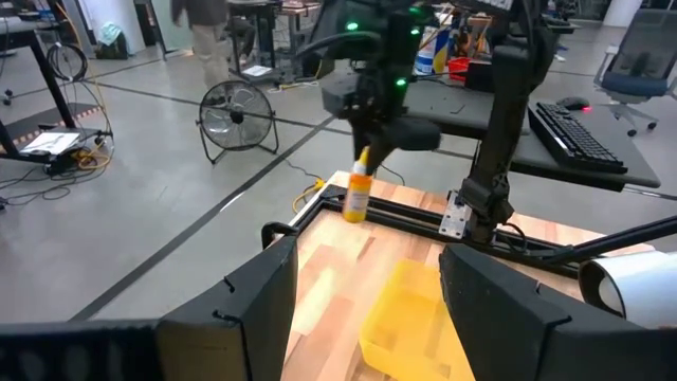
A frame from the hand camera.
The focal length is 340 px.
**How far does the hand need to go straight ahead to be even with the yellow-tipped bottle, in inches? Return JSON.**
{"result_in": 15}

